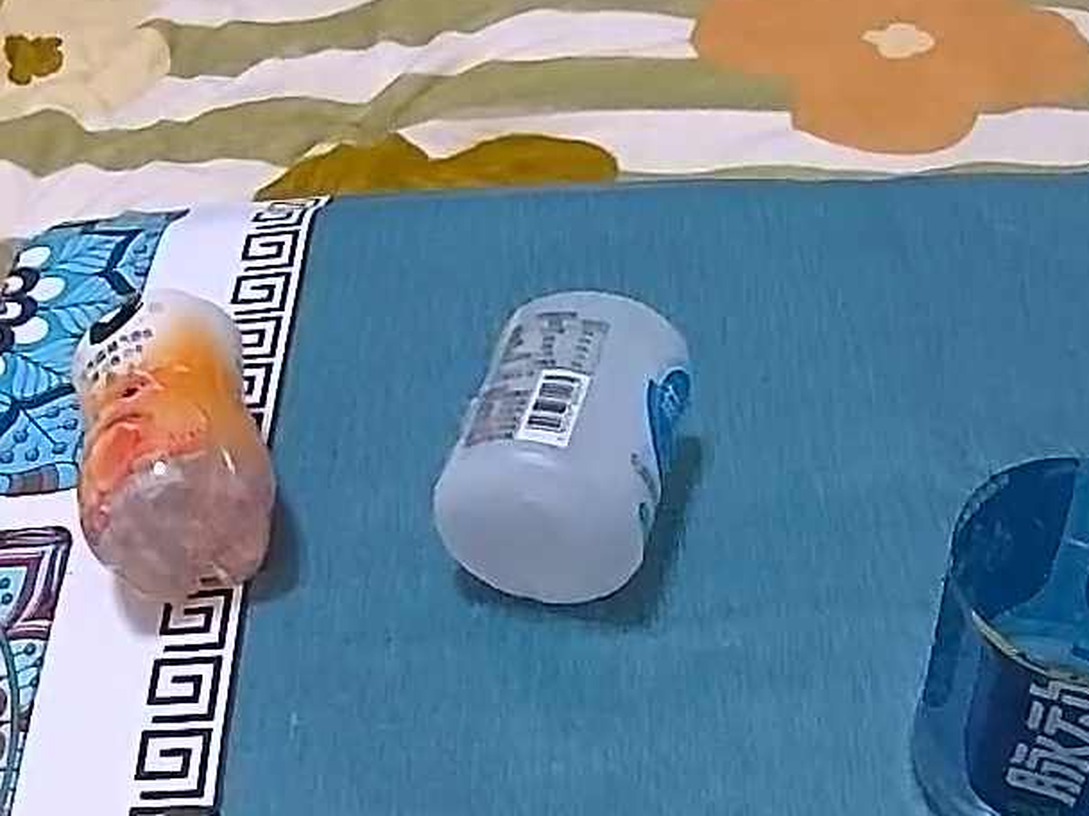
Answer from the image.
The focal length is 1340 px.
Prompt: Teleop here, how wide is the white bottle at (552,487) so I can set the jaws? No need to be exact. Reply in plain English.
Response: 6 centimeters

Prompt: Please tell me how long the white bottle at (552,487) is. No need to be exact. Reply in plain English.
Response: I'd guess 9 centimeters.

Prompt: So how far away from us is the white bottle at (552,487) in this picture? No need to be exact. Reply in plain English.
Response: Maybe 35 centimeters.

